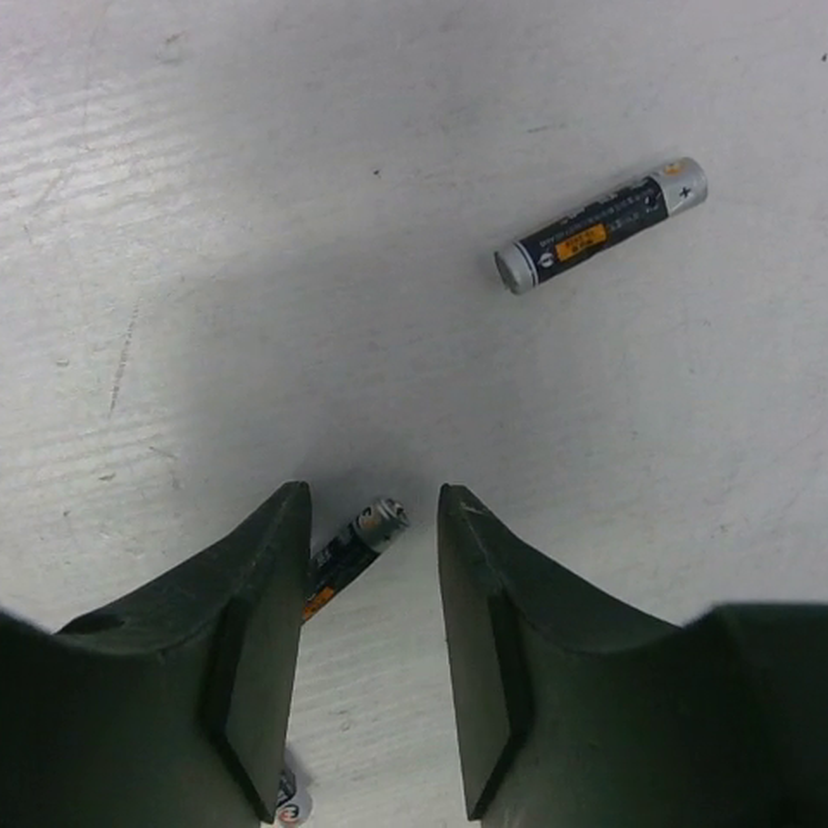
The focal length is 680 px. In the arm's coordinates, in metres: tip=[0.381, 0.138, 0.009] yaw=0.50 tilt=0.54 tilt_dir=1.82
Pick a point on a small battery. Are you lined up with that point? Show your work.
Small battery: at (673, 188)
Spot straight below the gripper: (371, 497)
Error right in the image ≈ 0.057 m
Error up in the image ≈ 0.065 m
Image right, in the arm's axes = (cos(yaw), sin(yaw)) = (cos(0.50), sin(0.50)) = (0.878, 0.479)
Image up, in the arm's axes = (-sin(yaw), cos(yaw)) = (-0.479, 0.878)
Move = error right * image right + error up * image up = 0.057 * (0.878, 0.479) + 0.065 * (-0.479, 0.878) = (0.019, 0.084) m
Target = tip + move = (0.381, 0.138) + (0.019, 0.084) = (0.400, 0.222) m
Length of the move = sqrt(0.019^2 + 0.084^2) = 0.086 m
Lined up (within 0.02 m)? 0.086 >= 0.02, so no
